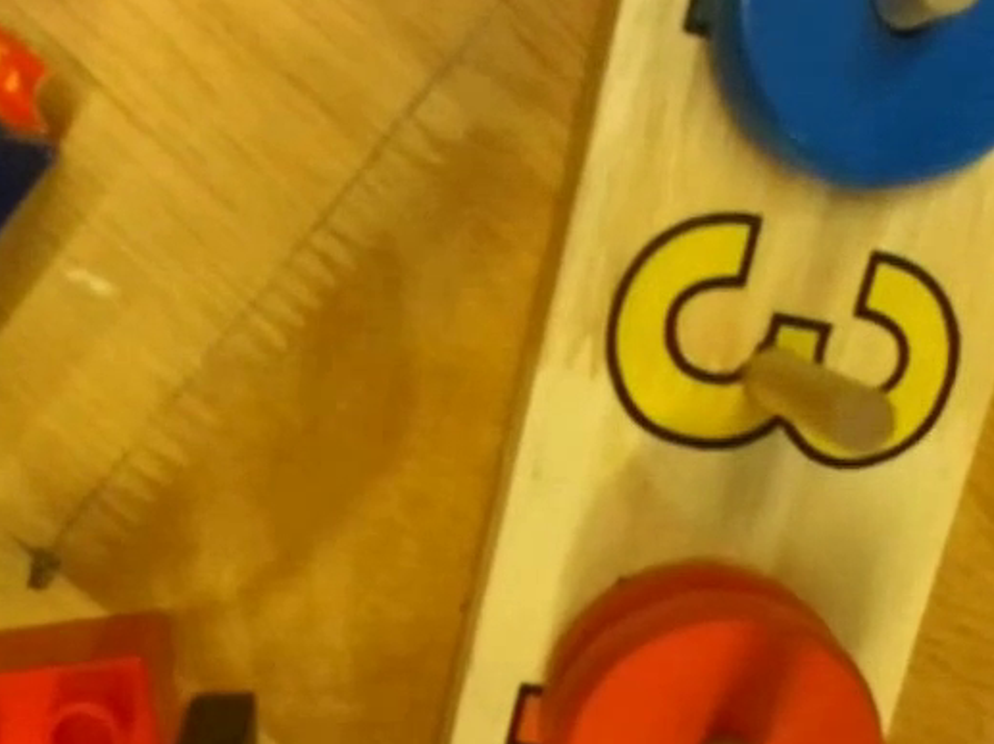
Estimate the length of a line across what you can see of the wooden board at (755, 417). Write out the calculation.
Actual size: about 5.3 cm
Endpoints: (534, 366), (967, 466)
Size in the image = sqrt((967 - 534)^2 + (466 - 366)^2) = 444 px
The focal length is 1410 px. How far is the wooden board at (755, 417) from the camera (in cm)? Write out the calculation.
Depth = focal length * actual size / size in the image = 1410 * 5.3 / 444 = 16.8 cm
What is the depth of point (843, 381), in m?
0.147
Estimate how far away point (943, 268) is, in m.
0.161
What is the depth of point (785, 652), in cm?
15.0
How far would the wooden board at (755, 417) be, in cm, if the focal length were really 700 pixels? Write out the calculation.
Depth = focal length * actual size / size in the image = 700 * 5.3 / 444 = 8.4 cm
